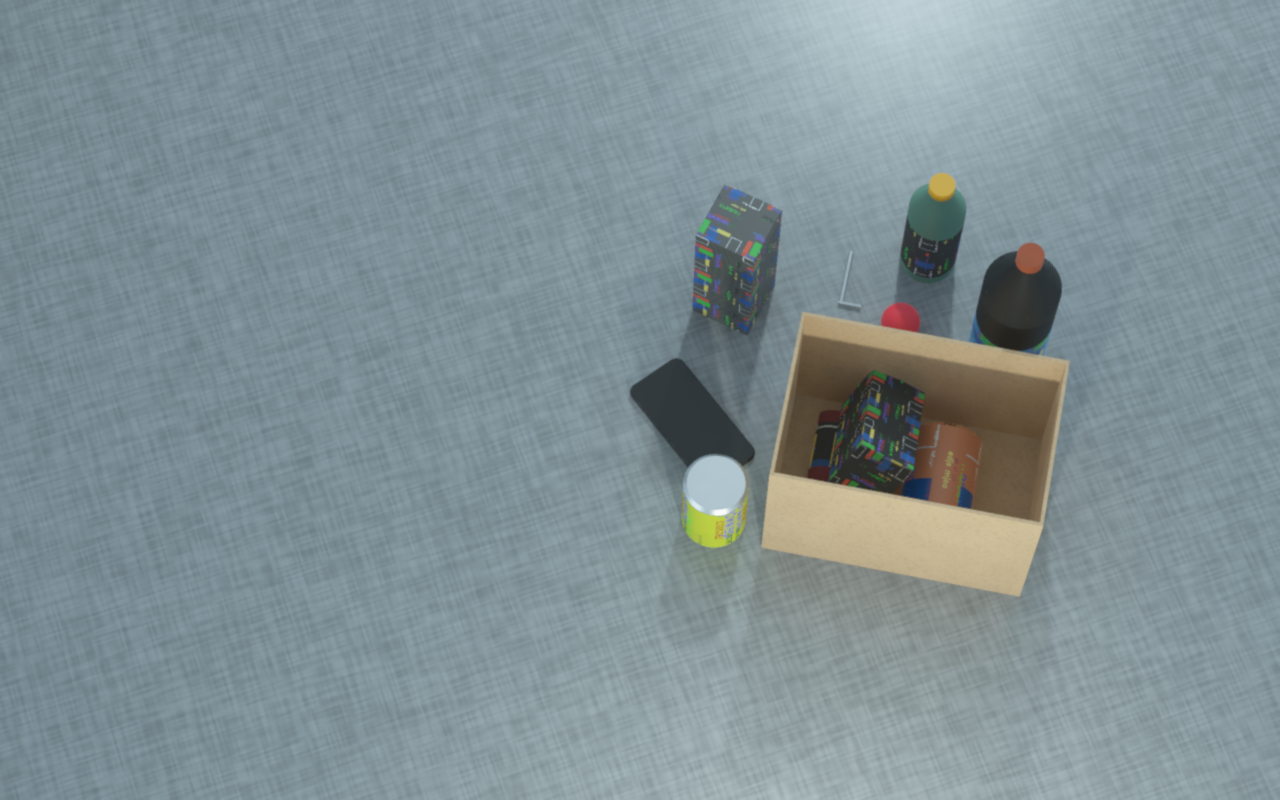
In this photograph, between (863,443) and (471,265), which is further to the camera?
(471,265)

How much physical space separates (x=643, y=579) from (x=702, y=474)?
154 mm

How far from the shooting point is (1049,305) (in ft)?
11.38

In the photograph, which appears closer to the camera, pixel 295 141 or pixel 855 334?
pixel 855 334

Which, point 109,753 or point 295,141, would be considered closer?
point 109,753

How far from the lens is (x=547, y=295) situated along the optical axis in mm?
3739

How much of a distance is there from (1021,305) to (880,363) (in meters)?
0.19

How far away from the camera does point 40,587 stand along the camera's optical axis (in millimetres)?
3588

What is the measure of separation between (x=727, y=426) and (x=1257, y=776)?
2.367 ft

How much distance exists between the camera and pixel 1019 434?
12.016ft

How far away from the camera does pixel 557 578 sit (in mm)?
3596

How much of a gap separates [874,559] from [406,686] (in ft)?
1.80

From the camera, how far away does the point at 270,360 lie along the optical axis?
12.151 feet

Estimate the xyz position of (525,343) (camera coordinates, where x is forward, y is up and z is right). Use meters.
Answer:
(3.714, 0.067, -0.135)

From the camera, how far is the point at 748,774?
3.50 metres

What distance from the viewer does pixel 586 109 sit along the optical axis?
384.0 centimetres

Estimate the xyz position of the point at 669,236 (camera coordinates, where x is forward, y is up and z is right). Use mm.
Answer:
(3772, 196, 35)
